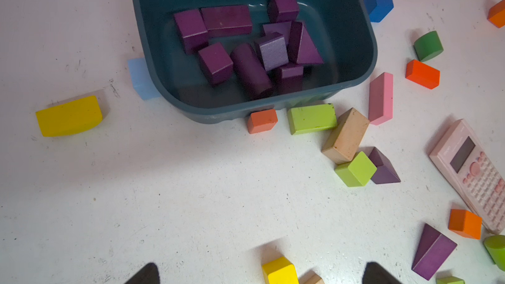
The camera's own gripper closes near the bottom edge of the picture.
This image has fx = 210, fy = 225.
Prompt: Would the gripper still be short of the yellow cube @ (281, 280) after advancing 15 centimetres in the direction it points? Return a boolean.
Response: false

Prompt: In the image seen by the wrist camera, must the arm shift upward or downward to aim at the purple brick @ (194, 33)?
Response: up

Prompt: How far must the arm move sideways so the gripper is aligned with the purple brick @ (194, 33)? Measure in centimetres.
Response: left by 7.2

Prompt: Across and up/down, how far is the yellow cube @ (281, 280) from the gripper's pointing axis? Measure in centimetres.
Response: right by 2.1, down by 10.9

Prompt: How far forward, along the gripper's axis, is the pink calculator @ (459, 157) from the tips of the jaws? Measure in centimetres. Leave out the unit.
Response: 20.5

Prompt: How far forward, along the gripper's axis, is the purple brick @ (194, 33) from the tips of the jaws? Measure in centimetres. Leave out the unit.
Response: 19.9

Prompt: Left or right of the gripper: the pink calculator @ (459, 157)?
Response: right

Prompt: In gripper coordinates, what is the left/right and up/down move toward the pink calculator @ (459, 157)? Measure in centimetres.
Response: right by 28.4, down by 4.9

